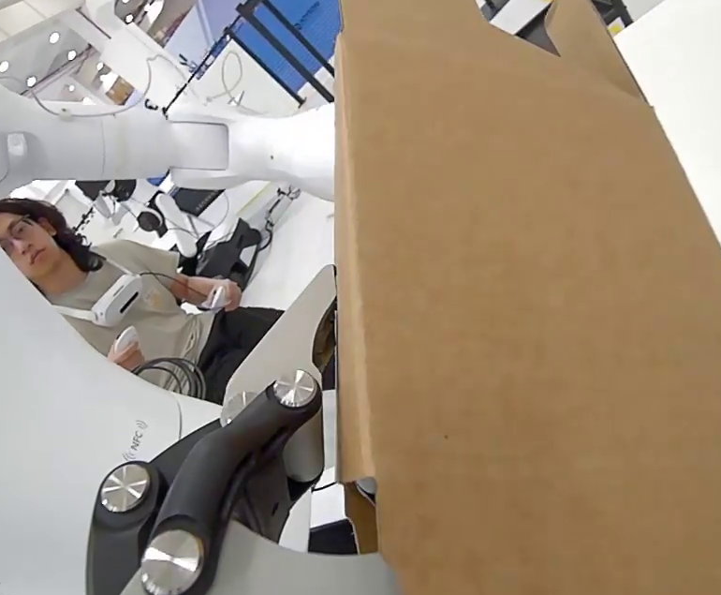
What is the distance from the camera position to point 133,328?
3.275 feet

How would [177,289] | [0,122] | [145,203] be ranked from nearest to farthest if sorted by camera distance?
[0,122], [177,289], [145,203]

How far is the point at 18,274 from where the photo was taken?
37.1 cm

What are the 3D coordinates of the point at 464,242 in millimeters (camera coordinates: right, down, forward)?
(16, -9, 71)

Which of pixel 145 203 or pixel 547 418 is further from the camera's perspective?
pixel 145 203

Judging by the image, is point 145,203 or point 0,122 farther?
point 145,203

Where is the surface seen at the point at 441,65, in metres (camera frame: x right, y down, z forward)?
(0.016, -0.049, 0.090)

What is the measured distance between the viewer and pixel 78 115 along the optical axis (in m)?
0.468

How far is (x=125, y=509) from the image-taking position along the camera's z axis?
0.235ft

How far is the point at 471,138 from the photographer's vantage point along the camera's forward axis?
80 millimetres

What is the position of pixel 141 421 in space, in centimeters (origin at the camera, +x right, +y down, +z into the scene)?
(-19.4, 10.8, 40.4)

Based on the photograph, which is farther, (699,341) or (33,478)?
(33,478)

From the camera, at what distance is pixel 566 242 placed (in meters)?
0.072

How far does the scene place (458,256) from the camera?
6.9 centimetres

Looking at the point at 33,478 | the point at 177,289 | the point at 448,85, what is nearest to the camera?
the point at 448,85

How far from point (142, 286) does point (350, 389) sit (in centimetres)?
108.5

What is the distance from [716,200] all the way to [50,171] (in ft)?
2.194

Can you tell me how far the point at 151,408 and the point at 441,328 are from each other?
419 mm

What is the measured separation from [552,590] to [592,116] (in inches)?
3.17

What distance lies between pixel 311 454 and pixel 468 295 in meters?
0.048

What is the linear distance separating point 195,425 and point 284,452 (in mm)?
396

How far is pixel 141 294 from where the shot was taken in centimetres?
102.7

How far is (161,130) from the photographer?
51.9 cm
